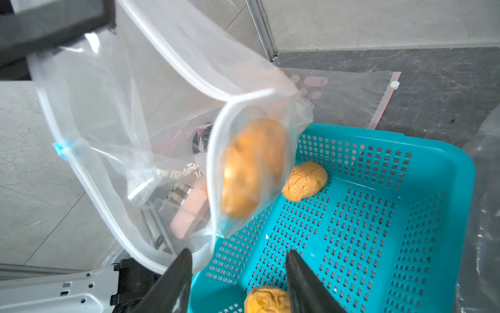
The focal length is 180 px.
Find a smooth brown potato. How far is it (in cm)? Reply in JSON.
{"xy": [308, 178], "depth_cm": 32.3}
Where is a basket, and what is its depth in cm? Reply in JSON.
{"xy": [375, 234], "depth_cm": 27.7}
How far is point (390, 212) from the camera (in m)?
0.28
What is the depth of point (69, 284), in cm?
27.2
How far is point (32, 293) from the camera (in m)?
0.25
